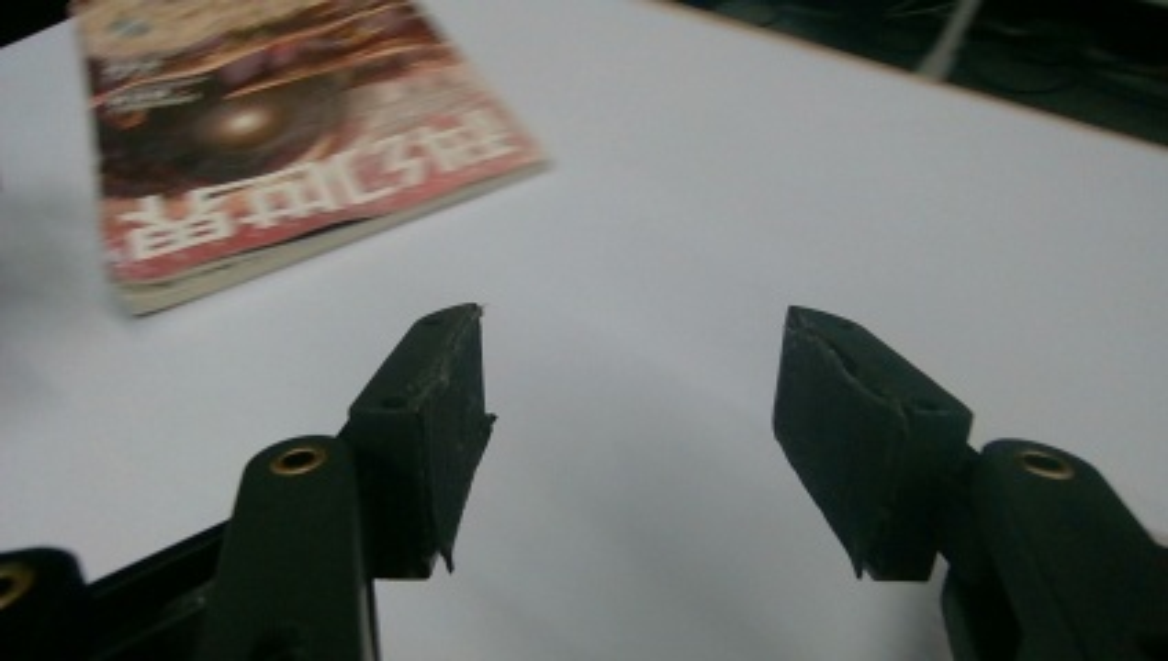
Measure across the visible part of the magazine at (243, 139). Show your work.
Actual size ≈ 20.4 cm
Edges: (98, 159), (500, 104)
Apparent size = sqrt((500 - 98)^2 + (159 - 104)^2) = 406 px
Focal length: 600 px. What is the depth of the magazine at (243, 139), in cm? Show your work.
Depth = focal length * actual size / apparent size = 600 * 20.4 / 406 = 30.1 cm
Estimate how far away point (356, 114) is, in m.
0.325
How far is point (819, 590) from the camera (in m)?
0.183
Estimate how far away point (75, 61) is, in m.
0.354
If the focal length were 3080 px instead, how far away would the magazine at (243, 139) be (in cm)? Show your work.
Depth = focal length * actual size / apparent size = 3080 * 20.4 / 406 = 154.8 cm
